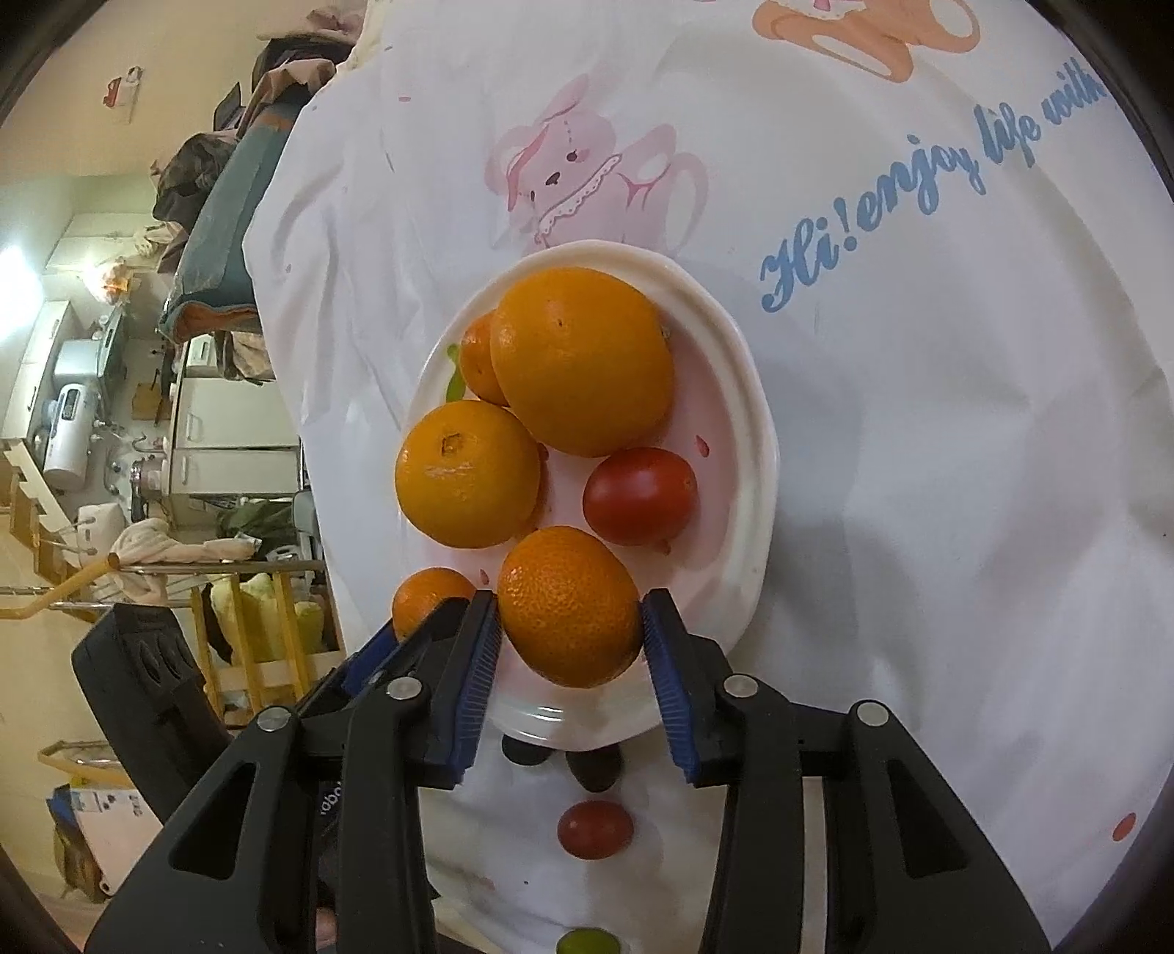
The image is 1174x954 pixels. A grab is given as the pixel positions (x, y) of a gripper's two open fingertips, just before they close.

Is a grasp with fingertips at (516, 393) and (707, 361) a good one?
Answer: Yes

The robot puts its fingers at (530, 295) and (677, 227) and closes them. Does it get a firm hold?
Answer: No

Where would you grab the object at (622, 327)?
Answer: [[539, 470], [653, 262]]

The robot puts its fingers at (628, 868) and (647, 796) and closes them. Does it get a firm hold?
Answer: No

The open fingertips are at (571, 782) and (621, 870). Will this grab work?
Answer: Yes

